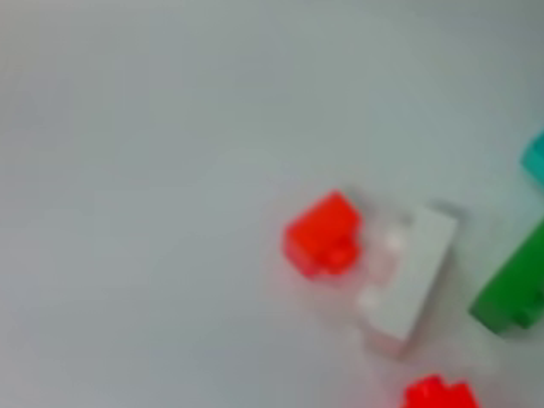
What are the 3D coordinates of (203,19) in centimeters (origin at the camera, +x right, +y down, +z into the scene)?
(-1.7, -4.6, 26.9)

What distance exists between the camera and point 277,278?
0.24 metres

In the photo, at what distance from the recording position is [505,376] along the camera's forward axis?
23.1 cm

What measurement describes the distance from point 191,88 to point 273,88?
0.02m

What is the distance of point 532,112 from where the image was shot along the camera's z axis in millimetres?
258

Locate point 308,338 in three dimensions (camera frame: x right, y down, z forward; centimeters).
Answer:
(0.8, 3.1, 23.5)

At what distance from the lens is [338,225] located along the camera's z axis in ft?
0.76

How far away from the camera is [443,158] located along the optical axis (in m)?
0.25

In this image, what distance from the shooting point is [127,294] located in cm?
24.0

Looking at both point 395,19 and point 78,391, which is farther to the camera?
point 395,19

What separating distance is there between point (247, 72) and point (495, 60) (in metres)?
0.06

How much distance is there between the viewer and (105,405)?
0.23 metres

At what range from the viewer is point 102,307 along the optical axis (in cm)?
23.9

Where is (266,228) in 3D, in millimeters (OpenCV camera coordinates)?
(-1, 6, 246)

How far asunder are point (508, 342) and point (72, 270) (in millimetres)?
101

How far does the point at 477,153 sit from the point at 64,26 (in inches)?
4.22

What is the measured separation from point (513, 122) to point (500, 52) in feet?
0.07

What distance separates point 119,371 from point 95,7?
9.4 centimetres

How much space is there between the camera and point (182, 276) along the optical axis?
24.2 cm
